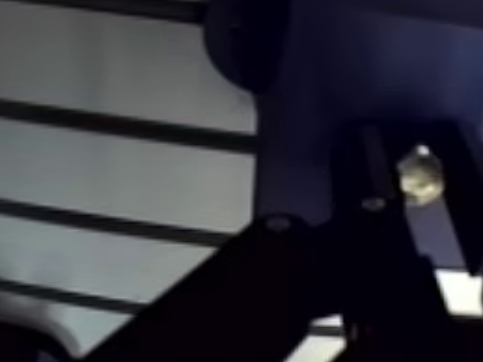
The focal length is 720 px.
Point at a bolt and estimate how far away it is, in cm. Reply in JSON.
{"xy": [424, 167], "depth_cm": 17.2}
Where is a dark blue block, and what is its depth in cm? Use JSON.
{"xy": [424, 38], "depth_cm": 16.7}
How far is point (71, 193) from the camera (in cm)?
27.8
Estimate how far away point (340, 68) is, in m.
0.171
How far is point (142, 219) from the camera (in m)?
0.284
